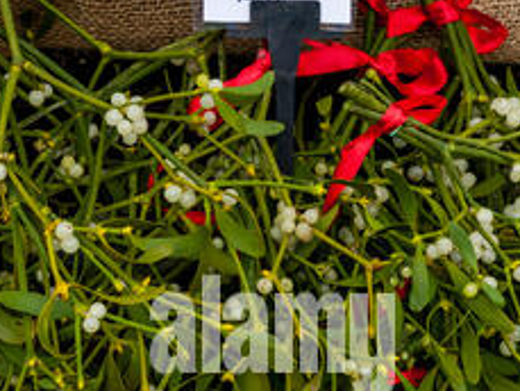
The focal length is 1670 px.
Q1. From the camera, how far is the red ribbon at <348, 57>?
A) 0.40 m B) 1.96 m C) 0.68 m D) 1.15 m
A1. D)

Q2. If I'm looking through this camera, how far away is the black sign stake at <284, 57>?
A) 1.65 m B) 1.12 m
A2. B)

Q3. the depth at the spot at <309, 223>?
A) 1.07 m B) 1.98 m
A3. A)

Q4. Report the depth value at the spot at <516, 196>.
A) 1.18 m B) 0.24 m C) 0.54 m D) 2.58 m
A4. A)

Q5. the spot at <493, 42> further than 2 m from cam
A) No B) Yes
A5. A)

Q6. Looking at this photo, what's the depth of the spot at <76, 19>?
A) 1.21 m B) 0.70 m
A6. A)

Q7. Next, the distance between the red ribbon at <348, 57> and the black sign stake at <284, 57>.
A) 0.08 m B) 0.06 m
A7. B)

